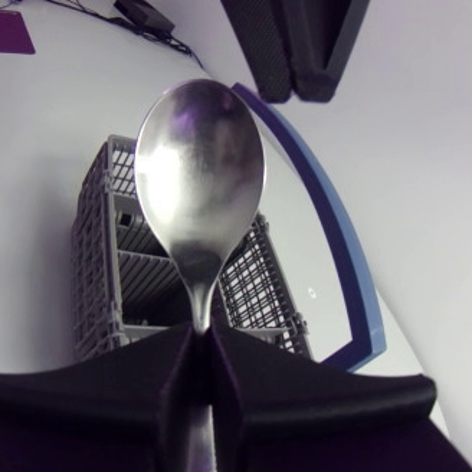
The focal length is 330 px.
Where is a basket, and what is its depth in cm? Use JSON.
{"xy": [130, 295], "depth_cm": 25.7}
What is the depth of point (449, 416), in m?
0.568
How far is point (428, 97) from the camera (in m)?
0.523
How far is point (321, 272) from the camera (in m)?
0.563
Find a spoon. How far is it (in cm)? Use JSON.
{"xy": [197, 146], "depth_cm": 10.5}
